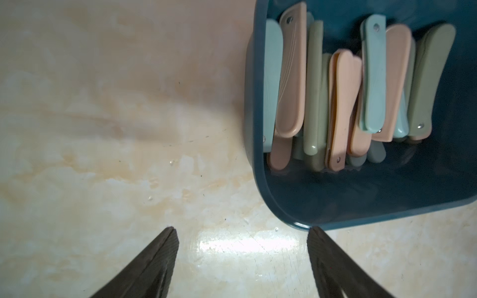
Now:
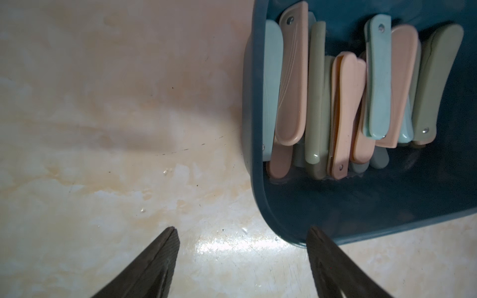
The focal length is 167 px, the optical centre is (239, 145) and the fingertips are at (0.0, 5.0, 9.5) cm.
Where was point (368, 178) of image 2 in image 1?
[365, 172]
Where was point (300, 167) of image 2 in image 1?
[299, 160]
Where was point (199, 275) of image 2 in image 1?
[202, 262]
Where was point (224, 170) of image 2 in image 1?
[227, 161]
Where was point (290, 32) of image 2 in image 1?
[290, 30]
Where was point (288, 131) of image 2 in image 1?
[287, 124]
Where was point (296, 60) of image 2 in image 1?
[295, 56]
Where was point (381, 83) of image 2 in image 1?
[377, 79]
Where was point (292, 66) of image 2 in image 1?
[291, 62]
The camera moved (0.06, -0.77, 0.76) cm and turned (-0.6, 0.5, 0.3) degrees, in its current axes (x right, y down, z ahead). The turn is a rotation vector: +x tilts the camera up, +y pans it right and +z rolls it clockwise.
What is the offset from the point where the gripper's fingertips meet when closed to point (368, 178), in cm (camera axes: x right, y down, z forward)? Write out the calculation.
Match in image 1: (365, 172)
Lens distortion: small
Without the rotation = (365, 172) rotated by (0.6, -0.5, -0.3) degrees = (363, 169)
Shift in y = 169 - 178 = -9 px, too small to triangulate
Estimated depth ≈ 16.7 cm
Right of the camera = (x - centre x) * depth / focal length = (368 - 239) * 16.7 / 167 = 12.9 cm
Down from the camera = (y - centre y) * depth / focal length = (178 - 145) * 16.7 / 167 = 3.3 cm
Offset = (right, down, depth) - fingertips = (12.9, 3.3, 16.7) - (0.0, 5.0, 9.5) = (12.9, -1.7, 7.2) cm
If I closed now, would that point be between the fingertips? no
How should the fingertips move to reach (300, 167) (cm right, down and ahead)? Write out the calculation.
Match in image 1: (299, 160)
Lens distortion: small
Without the rotation = (299, 160) rotated by (0.6, -0.5, -0.3) degrees = (297, 158)
Shift in y = 158 - 167 = -9 px, too small to triangulate
Estimated depth ≈ 15.2 cm
Right of the camera = (x - centre x) * depth / focal length = (300 - 239) * 15.2 / 167 = 5.6 cm
Down from the camera = (y - centre y) * depth / focal length = (167 - 145) * 15.2 / 167 = 2.0 cm
Offset = (right, down, depth) - fingertips = (5.6, 2.0, 15.2) - (0.0, 5.0, 9.5) = (5.6, -3.0, 5.7) cm
If I closed now, would that point be between the fingertips? no
